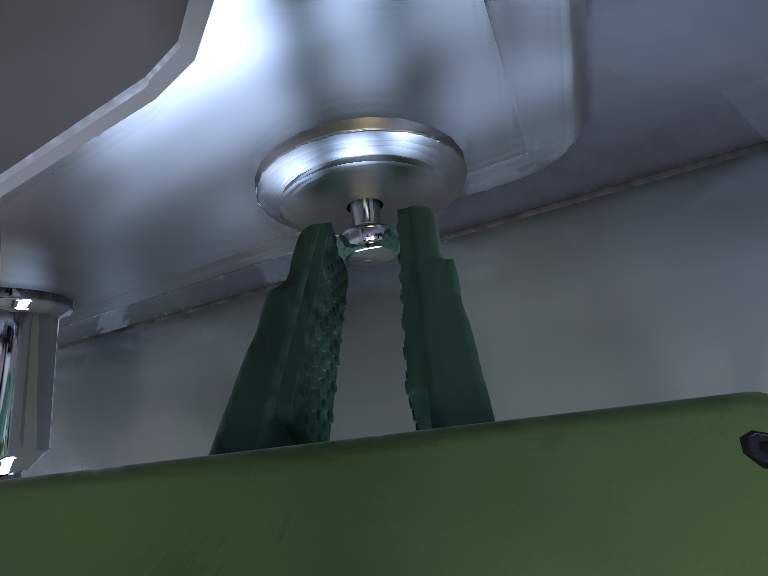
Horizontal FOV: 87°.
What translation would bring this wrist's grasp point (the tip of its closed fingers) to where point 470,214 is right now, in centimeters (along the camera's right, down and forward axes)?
(4.3, -0.9, 3.4)

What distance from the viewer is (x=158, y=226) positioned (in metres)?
0.146

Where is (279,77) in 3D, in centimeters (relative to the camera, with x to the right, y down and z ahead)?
(-2.2, -4.5, 8.6)

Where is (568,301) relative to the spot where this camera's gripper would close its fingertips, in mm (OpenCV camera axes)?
(82, 29, 26)

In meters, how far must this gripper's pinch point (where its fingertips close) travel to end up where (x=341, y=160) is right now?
0.040

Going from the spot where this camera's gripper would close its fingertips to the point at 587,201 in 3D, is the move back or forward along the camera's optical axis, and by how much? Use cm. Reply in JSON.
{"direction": "forward", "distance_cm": 2.9}

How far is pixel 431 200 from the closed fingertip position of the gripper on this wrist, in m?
0.023

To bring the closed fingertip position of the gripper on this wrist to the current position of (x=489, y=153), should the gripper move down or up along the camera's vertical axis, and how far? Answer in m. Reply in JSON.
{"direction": "up", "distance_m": 0.019}

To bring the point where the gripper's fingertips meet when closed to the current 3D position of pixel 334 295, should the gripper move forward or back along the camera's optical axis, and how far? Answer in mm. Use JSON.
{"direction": "back", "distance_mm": 31}

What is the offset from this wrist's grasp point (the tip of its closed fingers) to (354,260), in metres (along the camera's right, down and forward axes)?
(-0.005, 0.015, -0.018)

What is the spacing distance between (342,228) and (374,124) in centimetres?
5.3

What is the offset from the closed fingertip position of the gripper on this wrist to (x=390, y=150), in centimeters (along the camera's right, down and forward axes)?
(0.6, -1.3, -3.9)

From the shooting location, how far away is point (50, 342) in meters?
0.202

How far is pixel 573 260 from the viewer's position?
17.2cm

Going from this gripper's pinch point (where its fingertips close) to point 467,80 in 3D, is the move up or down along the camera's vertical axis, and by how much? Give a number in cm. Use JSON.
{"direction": "up", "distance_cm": 2.5}

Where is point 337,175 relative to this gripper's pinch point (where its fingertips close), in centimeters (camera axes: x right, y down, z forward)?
(-0.9, -0.8, -3.2)

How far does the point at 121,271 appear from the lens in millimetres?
184

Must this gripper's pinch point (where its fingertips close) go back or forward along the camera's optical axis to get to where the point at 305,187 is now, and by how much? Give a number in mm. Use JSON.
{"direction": "back", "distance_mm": 27}

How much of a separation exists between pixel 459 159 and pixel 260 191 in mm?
60

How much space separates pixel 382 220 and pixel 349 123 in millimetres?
48
